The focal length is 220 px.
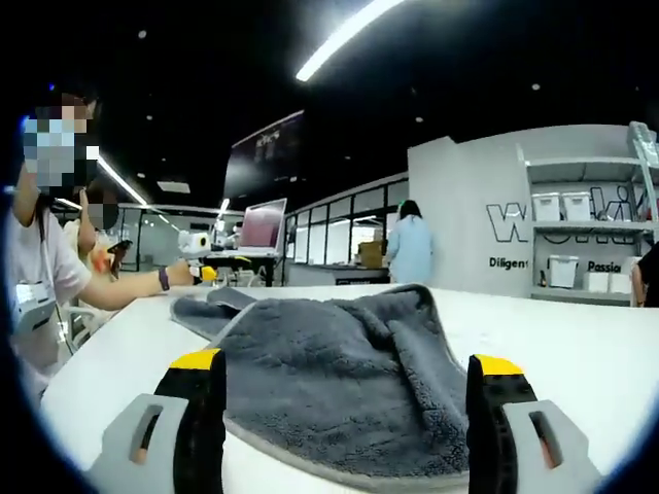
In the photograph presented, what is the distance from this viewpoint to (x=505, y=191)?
195.9cm

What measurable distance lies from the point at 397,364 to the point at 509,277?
2501 millimetres

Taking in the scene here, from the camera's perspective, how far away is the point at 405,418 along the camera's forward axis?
126 mm

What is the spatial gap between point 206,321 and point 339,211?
198.75 inches

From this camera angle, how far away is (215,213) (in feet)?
17.182

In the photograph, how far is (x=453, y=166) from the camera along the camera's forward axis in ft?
7.762

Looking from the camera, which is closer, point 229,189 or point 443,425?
point 443,425

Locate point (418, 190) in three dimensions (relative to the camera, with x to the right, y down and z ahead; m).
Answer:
(1.040, -0.919, 2.768)

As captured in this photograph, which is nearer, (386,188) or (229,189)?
(229,189)

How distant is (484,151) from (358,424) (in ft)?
10.100

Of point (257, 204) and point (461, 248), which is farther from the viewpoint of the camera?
point (461, 248)

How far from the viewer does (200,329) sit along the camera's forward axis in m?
0.270

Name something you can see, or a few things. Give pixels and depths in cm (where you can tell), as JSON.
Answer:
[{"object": "towel", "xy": [340, 381], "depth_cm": 18.4}, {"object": "person", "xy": [46, 257]}]

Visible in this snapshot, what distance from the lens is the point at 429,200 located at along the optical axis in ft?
8.676

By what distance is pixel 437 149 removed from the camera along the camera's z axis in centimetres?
251.9

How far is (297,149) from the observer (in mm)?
802

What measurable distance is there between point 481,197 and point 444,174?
56.9 cm

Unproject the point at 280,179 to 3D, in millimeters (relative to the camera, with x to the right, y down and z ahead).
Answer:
(-255, -325, 839)
